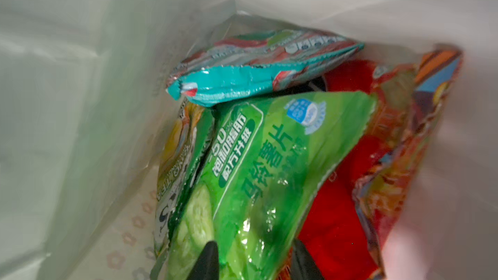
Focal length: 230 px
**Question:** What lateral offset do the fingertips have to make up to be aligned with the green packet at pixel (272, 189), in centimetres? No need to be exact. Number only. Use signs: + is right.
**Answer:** 1

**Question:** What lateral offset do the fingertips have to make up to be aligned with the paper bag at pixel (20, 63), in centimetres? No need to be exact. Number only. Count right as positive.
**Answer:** -6

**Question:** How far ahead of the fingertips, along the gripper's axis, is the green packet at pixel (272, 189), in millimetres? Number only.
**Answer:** 17

